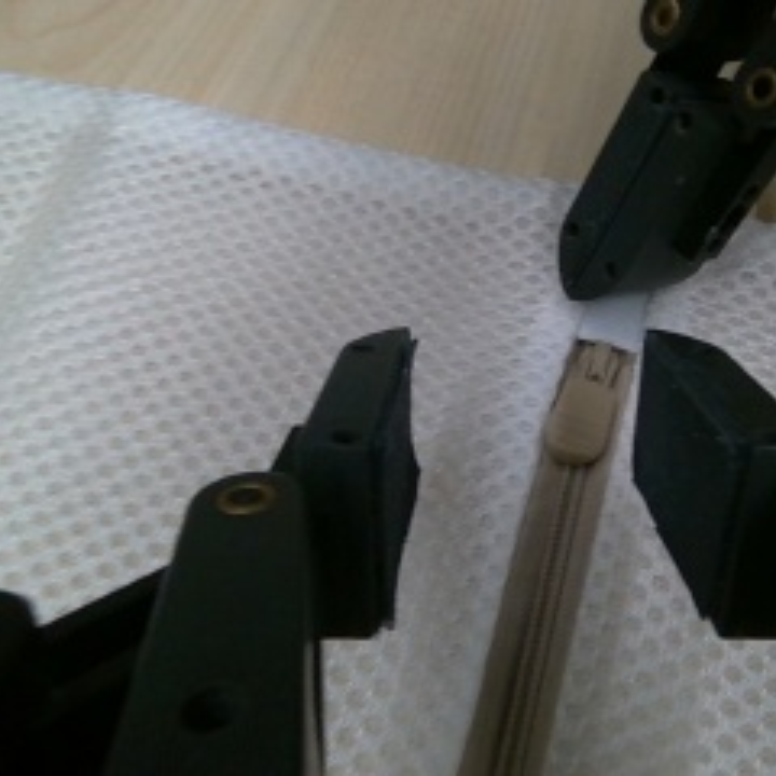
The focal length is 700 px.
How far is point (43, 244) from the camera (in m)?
0.138
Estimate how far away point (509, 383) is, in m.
0.133
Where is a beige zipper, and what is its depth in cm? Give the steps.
Position in the image: (522, 670)
Edge pixels: (516, 554), (582, 571)
Apparent size = √((582 − 516)² + (571 − 554)²) = 68 px
Actual size ≈ 1.1 cm
Distance from the camera = focal length × actual size / apparent size = 700 × 1.1 / 68 = 11.3 cm
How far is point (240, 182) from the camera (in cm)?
14.8
